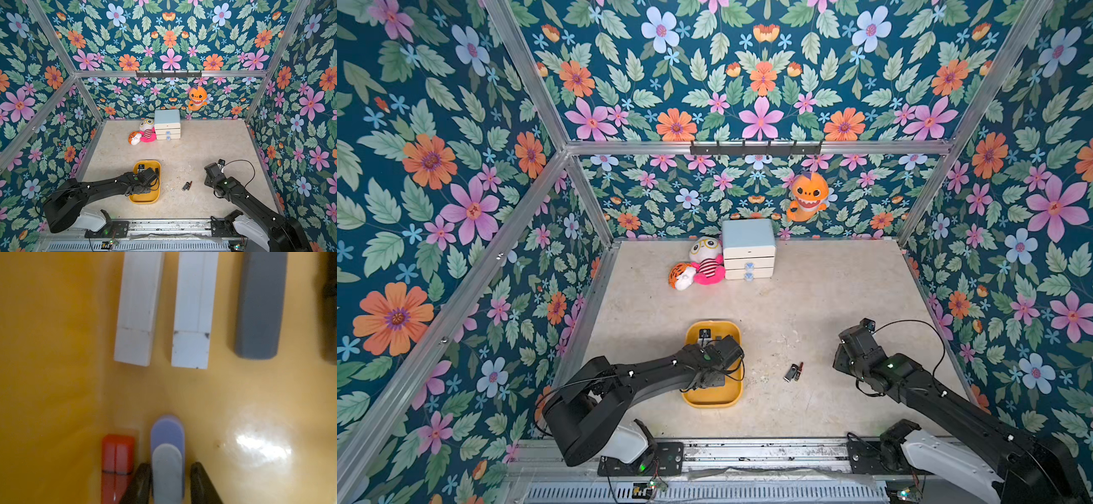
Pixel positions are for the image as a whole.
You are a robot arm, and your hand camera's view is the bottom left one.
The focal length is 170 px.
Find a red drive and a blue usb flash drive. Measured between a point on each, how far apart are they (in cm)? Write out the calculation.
Red drive: at (118, 453), depth ≈ 9.1 cm
Blue usb flash drive: at (167, 433), depth ≈ 8.2 cm
Difference in the image plane ≈ 3.0 cm
Depth difference = 9.1 − 8.2 = 0.9 cm
Straight-line distance = √(difference in the image plane² + depth difference²) = √(3.0² + 0.9²) = 3.1 cm
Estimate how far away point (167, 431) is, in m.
0.08
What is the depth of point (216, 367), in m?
0.09
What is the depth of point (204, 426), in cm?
9.2
